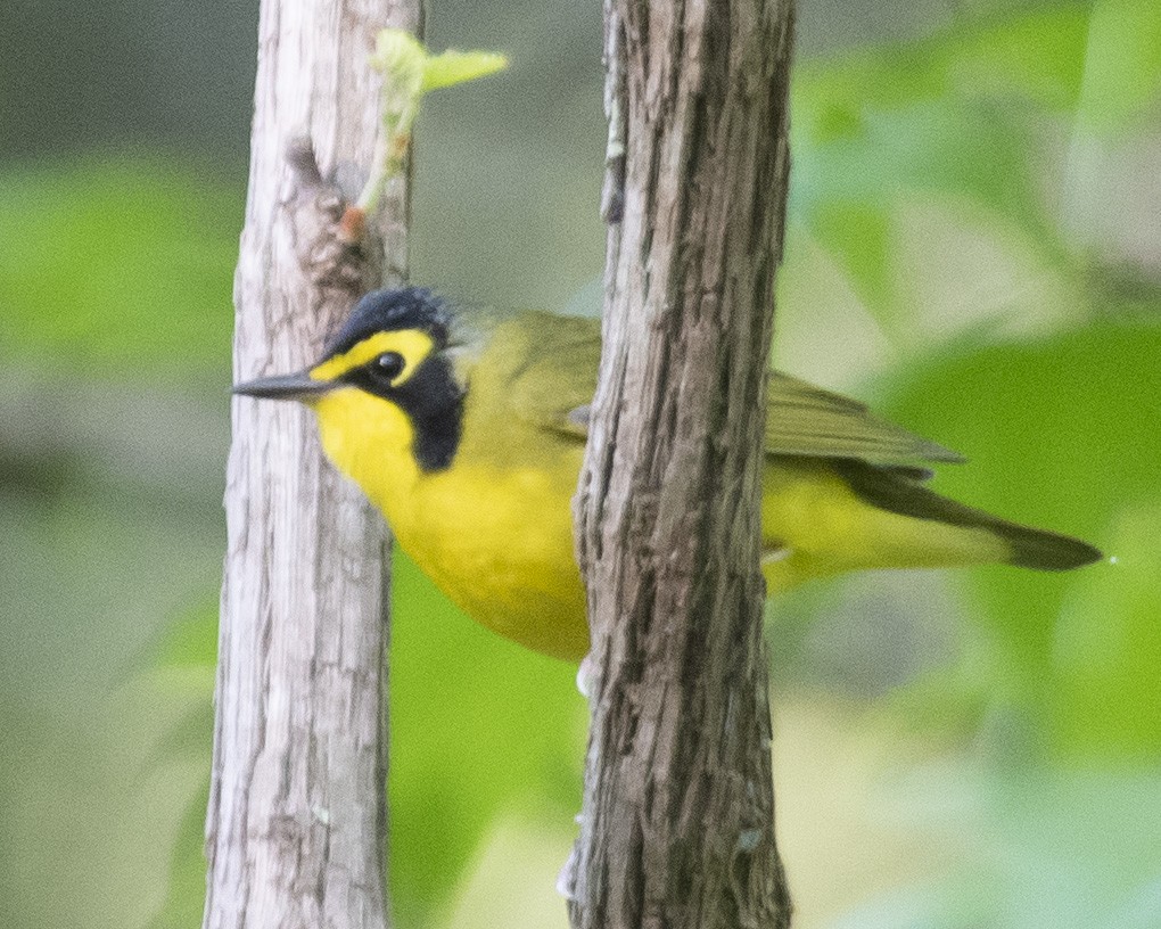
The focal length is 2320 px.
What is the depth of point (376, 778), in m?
0.34
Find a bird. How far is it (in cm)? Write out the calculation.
Position in the image: (524, 449)
Endpoints: (233, 391), (1098, 553)
Span in the image = sqrt((1098 - 233)^2 + (553 - 391)^2) = 880 px
True span: about 13.0 cm
Depth = focal length * true span / span in the image = 2320 * 13.0 / 880 = 34.3 cm
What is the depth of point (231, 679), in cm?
34.4
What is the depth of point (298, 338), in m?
0.35
